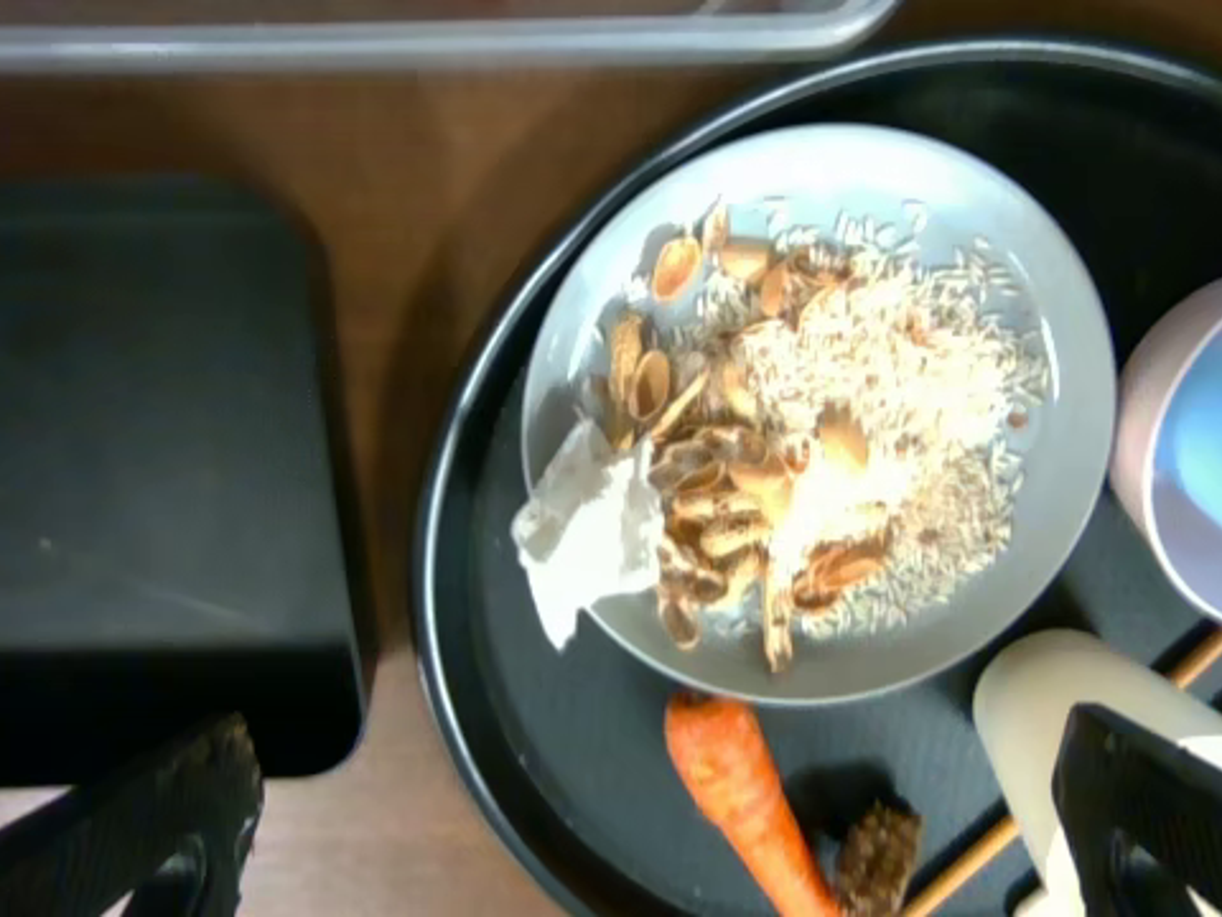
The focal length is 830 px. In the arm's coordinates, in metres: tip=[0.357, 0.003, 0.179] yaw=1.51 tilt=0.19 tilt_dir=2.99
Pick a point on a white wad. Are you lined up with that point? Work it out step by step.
White wad: at (574, 533)
Spot straight below the gripper: (651, 427)
Error right in the picture ≈ -0.022 m
Error up in the picture ≈ -0.024 m
Picture right, in the arm's axes = (cos(yaw), sin(yaw)) = (cos(1.51), sin(1.51)) = (0.061, 0.998)
Picture up, in the arm's axes = (-sin(yaw), cos(yaw)) = (-0.998, 0.061)
Move = error right · picture right + error up · picture up = -0.022 · (0.061, 0.998) + (-0.024) · (-0.998, 0.061) = (0.023, -0.023) m
Target = tip + move = (0.357, 0.003) + (0.023, -0.023) = (0.380, -0.020) m
Length of the move = √(0.023² + (-0.023)²) = 0.033 m
Lined up (within 0.02 m)? 0.033 ≥ 0.02, so no
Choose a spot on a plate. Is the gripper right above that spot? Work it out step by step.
Plate: at (1065, 304)
Spot straight below the gripper: (651, 427)
Error right in the picture ≈ 0.128 m
Error up in the picture ≈ 0.040 m
Picture right, in the arm's axes = (cos(yaw), sin(yaw)) = (cos(1.51), sin(1.51)) = (0.061, 0.998)
Picture up, in the arm's axes = (-sin(yaw), cos(yaw)) = (-0.998, 0.061)
Move = error right · picture right + error up · picture up = 0.128 · (0.061, 0.998) + 0.040 · (-0.998, 0.061) = (-0.032, 0.130) m
Target = tip + move = (0.357, 0.003) + (-0.032, 0.130) = (0.325, 0.133) m
Length of the move = √((-0.032)² + 0.130²) = 0.134 m
Lined up (within 0.02 m)? 0.134 ≥ 0.02, so no
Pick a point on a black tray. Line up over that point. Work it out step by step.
Black tray: at (77, 459)
Spot straight below the gripper: (651, 427)
Error right in the picture ≈ -0.193 m
Error up in the picture ≈ -0.017 m
Picture right, in the arm's axes = (cos(yaw), sin(yaw)) = (cos(1.51), sin(1.51)) = (0.061, 0.998)
Picture up, in the arm's axes = (-sin(yaw), cos(yaw)) = (-0.998, 0.061)
Move = error right · picture right + error up · picture up = -0.193 · (0.061, 0.998) + (-0.017) · (-0.998, 0.061) = (0.005, -0.194) m
Target = tip + move = (0.357, 0.003) + (0.005, -0.194) = (0.362, -0.191) m
Length of the move = √(0.005² + (-0.194)²) = 0.194 m
Lined up before the move (within 0.02 m)? 0.194 ≥ 0.02, so no
